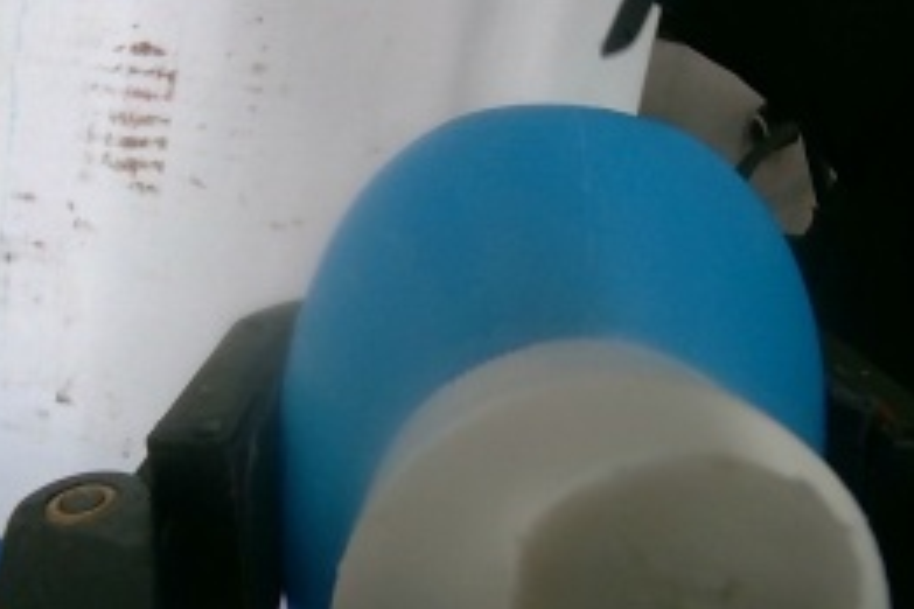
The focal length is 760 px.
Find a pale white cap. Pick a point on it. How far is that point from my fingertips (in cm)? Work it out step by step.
Where the fingertips would meet: pixel (514, 349), depth ≈ 11.2 cm
Pale white cap: pixel (611, 568), depth ≈ 5.1 cm
Forward = object depth − fingertip depth = 5.1 − 11.2 = -6.1 cm
Right of the fingertips ≈ 0.1 cm
Down from the fingertips ≈ 1.1 cm
Distance = √(forward² + right² + down²) = √((-6.1)² + 0.1² + 1.1²) = 6.2 cm
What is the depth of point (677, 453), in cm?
5.2
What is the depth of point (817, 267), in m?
0.506
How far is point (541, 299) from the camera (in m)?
0.070
